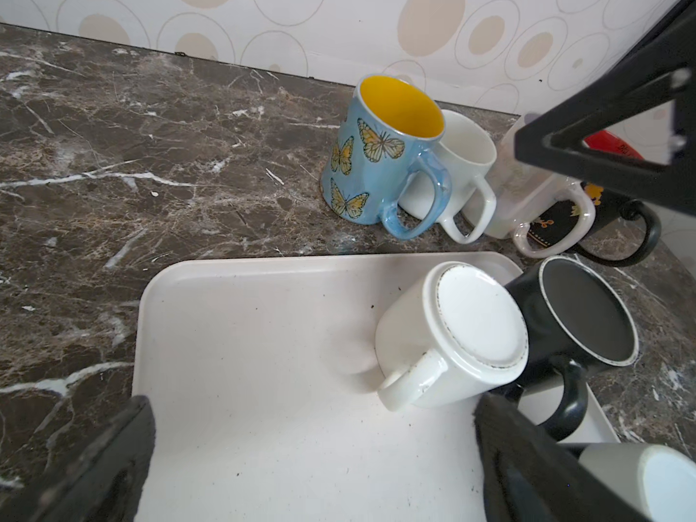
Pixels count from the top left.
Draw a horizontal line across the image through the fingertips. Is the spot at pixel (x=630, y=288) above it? yes
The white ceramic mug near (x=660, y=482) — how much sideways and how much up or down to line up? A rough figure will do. 179 mm to the right, 95 mm down
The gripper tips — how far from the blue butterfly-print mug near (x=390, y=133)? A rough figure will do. 217 mm
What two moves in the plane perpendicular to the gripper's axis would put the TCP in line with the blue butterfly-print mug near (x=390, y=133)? 62 mm to the right, 37 mm up
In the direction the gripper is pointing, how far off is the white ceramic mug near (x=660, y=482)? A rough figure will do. 32 mm
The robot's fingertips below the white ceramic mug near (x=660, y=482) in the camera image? no
